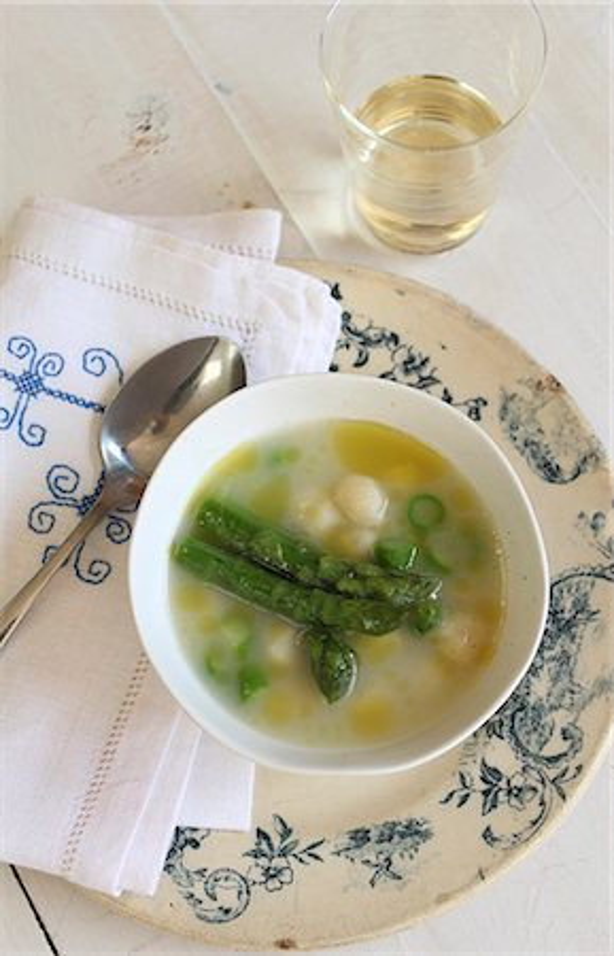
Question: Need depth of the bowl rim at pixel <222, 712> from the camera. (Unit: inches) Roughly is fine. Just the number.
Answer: 25

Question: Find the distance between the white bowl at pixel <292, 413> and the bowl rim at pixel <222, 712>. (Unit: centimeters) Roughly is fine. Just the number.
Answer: 11

